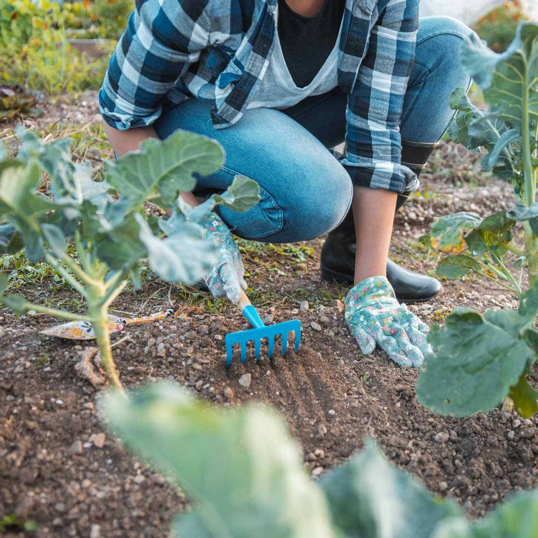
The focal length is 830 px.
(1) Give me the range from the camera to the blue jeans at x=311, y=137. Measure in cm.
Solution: 157.8 cm
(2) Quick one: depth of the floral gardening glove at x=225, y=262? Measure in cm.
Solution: 147.0 cm
